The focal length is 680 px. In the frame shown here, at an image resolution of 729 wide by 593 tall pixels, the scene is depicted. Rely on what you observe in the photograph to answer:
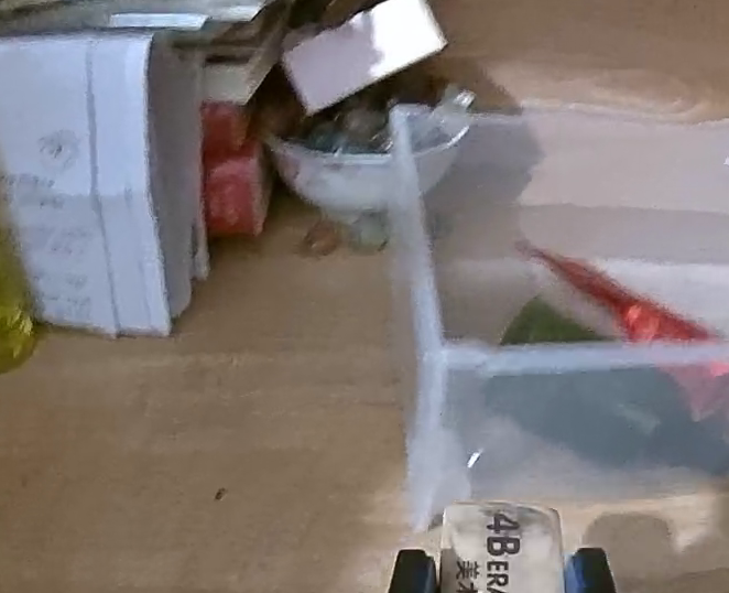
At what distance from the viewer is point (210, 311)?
30.9cm

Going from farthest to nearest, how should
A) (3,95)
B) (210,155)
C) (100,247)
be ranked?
(210,155)
(100,247)
(3,95)

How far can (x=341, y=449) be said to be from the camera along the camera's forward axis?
0.243m

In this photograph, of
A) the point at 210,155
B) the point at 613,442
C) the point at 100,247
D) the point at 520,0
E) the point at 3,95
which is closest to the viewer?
the point at 613,442

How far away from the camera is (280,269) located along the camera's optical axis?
0.335 meters

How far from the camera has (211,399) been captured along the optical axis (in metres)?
0.264

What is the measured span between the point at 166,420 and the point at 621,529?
175mm

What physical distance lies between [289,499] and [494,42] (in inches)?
11.35

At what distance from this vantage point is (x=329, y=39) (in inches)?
12.14

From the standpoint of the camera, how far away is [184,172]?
0.287m

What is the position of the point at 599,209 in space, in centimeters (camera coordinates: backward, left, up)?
(-31.9, -11.4, 4.5)

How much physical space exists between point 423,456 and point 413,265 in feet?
0.183

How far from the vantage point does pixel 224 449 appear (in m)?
0.244

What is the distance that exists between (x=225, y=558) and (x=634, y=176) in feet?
0.815

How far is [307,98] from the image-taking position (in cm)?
31.9

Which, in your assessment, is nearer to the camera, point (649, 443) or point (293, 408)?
point (649, 443)

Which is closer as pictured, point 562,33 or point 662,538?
point 662,538

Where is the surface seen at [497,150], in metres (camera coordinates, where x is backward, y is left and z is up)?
(-0.300, -0.058, 0.067)

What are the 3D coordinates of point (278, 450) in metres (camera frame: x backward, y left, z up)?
(-0.243, 0.033, -0.055)

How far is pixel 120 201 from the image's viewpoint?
25.4 centimetres

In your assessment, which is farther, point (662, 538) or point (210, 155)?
point (210, 155)

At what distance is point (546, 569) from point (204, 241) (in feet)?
0.811
